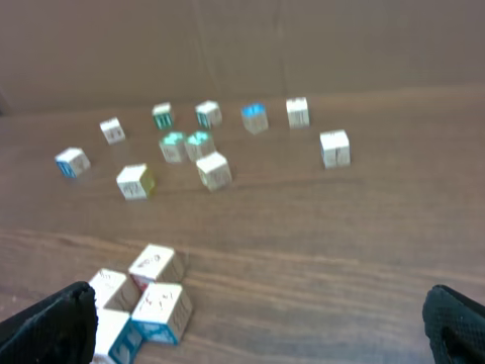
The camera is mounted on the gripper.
Input: After img = np.fliplr(img), which side of the block at column 72, row 161 is the white cube at column 334, row 142 on, right or left?
Output: Left
Input: If the arm must grab whichever item is horizontally nearer the right edge of the image, which does it take, the block at column 72, row 161 or the white cube at column 334, row 142?
Output: The white cube
